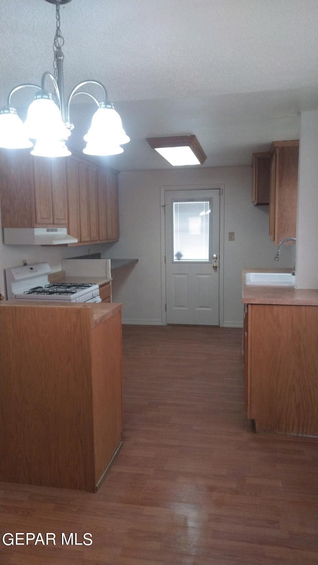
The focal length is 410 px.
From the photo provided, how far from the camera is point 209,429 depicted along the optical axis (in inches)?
114

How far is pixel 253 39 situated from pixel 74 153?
2515 millimetres

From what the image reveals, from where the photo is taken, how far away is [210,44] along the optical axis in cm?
198

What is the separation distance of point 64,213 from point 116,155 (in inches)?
39.8

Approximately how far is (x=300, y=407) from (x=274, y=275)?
1.63 metres

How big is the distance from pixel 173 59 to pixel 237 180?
3477 mm

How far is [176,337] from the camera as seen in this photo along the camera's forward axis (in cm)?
527

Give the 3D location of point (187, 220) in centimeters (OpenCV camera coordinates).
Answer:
(39, -87, 569)

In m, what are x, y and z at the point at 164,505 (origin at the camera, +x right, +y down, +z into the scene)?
(0.03, 1.14, 2.10)

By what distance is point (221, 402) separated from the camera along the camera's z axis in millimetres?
3336

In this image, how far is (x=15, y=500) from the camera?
216 centimetres

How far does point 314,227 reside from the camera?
3051 millimetres

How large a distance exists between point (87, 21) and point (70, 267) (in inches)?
126

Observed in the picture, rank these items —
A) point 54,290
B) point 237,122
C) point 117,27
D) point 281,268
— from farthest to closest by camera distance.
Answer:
point 281,268 > point 54,290 > point 237,122 > point 117,27

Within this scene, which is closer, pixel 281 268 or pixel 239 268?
pixel 281 268

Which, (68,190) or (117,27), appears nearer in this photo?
(117,27)

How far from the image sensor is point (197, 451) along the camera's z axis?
8.59 feet

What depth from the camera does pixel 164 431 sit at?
289cm

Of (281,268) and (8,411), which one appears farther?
(281,268)

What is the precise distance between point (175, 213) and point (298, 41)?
379 centimetres

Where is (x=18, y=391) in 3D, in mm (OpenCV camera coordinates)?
(-766, 593, 2225)

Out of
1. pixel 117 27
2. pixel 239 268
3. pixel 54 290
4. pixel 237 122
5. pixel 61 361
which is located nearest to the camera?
pixel 117 27

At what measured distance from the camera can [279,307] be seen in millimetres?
2723
